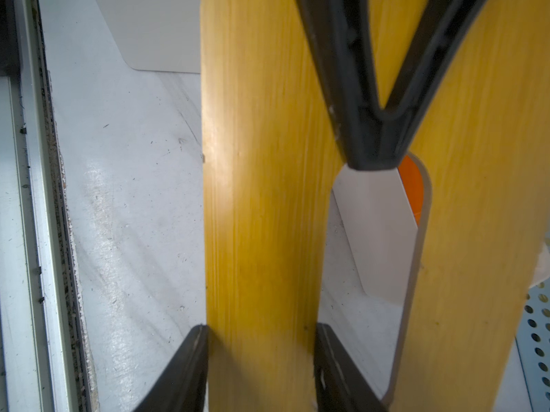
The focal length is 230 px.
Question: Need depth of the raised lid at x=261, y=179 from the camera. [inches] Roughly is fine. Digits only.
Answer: 3

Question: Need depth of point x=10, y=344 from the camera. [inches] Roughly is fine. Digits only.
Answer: 7

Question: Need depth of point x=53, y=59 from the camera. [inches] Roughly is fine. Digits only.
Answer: 9

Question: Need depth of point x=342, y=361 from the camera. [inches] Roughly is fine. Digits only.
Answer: 3

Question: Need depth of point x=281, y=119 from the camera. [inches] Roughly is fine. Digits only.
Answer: 3

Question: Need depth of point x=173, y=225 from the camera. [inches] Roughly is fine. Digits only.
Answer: 9

